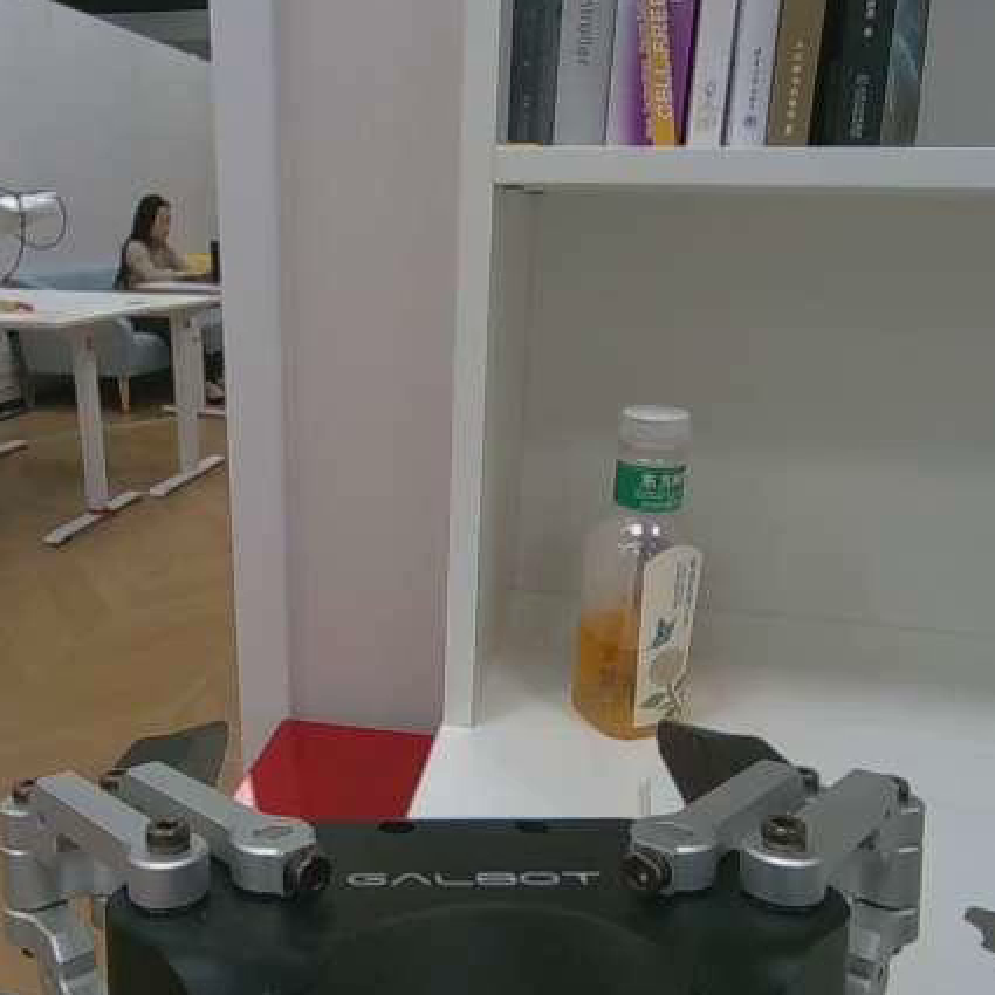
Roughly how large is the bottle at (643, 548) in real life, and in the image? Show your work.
True size ≈ 20.5 cm
Edge pixels: (620, 737), (662, 405)
Size in pixels = √((662 - 620)² + (737 - 405)²) = 335 px
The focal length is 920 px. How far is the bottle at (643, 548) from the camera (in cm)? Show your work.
Depth = focal length · true size / size in pixels = 920 · 20.5 / 335 = 56.3 cm
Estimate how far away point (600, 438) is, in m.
0.745
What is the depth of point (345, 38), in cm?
70.4
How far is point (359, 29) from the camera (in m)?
0.699
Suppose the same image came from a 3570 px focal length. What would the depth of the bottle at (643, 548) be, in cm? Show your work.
Depth = focal length · true size / size in pixels = 3570 · 20.5 / 335 = 218.5 cm
